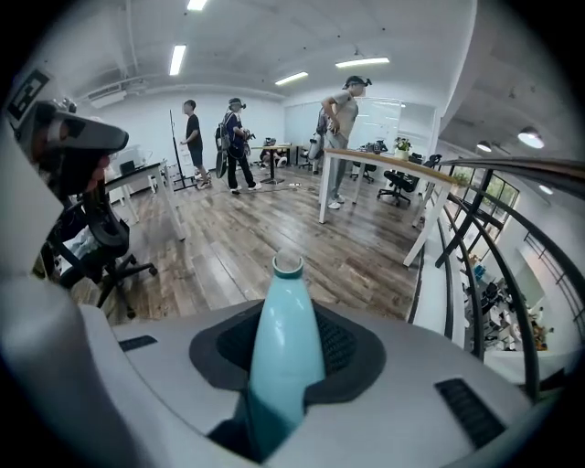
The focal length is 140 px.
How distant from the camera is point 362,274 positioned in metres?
0.92

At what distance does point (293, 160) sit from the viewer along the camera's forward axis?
517.8 centimetres

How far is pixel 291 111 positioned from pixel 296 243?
5977mm

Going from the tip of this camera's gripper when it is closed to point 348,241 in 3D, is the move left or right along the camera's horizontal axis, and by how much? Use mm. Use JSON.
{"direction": "right", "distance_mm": 537}

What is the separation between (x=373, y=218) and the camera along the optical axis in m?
1.64

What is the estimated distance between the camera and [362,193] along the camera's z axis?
2.47m

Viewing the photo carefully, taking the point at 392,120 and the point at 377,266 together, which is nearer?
the point at 377,266

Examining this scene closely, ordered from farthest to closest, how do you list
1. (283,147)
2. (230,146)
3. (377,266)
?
(283,147), (230,146), (377,266)

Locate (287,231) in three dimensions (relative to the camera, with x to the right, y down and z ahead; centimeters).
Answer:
(-4.6, -0.1, 135.6)

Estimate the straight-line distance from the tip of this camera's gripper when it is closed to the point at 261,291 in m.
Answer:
0.80

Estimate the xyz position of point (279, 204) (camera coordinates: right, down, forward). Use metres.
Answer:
(-0.180, -0.386, 1.895)

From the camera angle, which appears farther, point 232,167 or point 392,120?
point 392,120

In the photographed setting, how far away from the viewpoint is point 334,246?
3.870 ft

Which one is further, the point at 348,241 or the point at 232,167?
the point at 232,167

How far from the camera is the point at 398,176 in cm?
201.4

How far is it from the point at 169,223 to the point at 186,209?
0.40m

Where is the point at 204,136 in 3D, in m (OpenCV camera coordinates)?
(-2.881, -3.128, 3.530)

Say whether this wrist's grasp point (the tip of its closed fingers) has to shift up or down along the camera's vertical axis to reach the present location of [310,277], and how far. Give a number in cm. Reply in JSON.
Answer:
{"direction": "down", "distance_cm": 25.9}

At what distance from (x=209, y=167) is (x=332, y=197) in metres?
4.49

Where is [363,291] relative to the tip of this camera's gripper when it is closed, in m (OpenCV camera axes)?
(0.475, 0.337, 0.700)

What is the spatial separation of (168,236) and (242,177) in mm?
2517

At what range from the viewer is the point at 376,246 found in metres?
1.18

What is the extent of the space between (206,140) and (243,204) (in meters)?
3.81

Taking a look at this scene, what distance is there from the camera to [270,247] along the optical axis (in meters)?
1.16

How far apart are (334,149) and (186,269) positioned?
1.55 metres

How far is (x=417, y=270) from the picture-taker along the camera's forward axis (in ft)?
2.99

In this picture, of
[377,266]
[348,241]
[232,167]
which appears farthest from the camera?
[232,167]
